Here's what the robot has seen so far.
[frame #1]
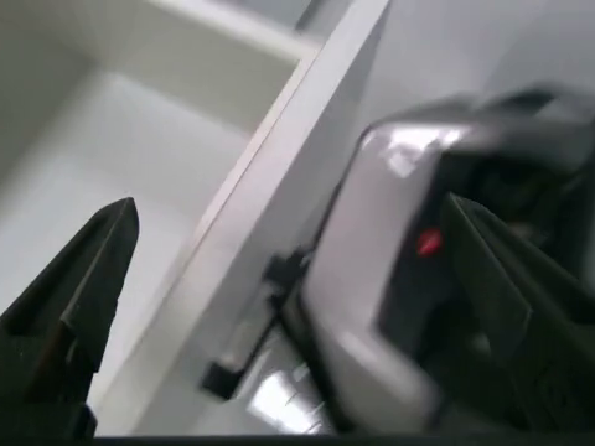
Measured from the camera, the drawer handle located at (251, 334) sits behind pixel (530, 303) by 186 mm.
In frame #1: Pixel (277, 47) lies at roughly 257 mm from the camera.
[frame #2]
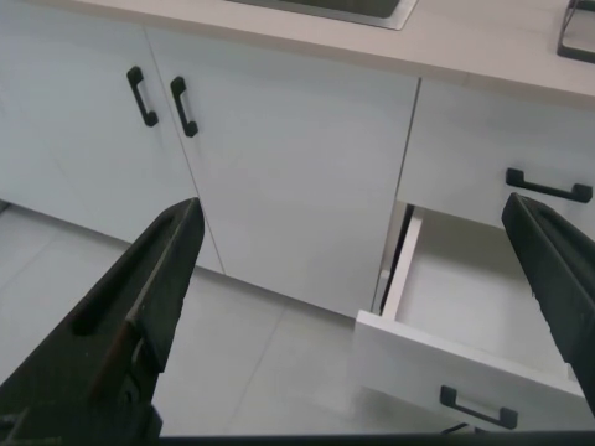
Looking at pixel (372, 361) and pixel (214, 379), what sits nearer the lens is pixel (372, 361).
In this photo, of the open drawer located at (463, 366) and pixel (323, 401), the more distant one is pixel (323, 401).
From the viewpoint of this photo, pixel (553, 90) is 421 mm away.
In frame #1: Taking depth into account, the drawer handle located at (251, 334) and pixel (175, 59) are 224 mm apart.
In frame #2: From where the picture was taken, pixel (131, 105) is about 727 mm away.
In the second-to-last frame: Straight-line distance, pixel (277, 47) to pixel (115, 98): 221 mm.
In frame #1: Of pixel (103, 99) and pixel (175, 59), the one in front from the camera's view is pixel (175, 59).
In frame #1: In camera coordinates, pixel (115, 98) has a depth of 398 mm.
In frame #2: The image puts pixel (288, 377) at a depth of 1018 mm.
